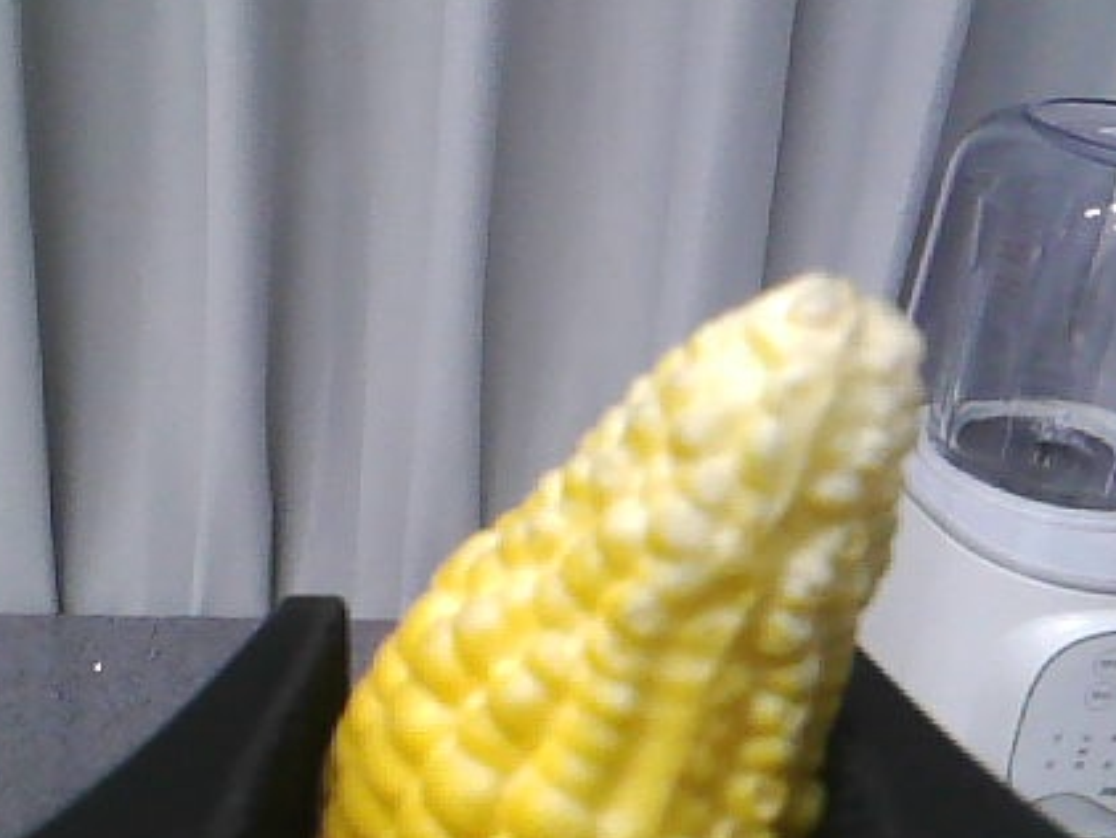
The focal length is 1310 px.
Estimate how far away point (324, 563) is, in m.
0.829
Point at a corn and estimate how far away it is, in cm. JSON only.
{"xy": [573, 802], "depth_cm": 8.4}
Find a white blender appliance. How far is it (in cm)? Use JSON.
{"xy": [1011, 616], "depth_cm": 64.5}
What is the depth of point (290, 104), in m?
0.719
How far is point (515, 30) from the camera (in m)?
0.728
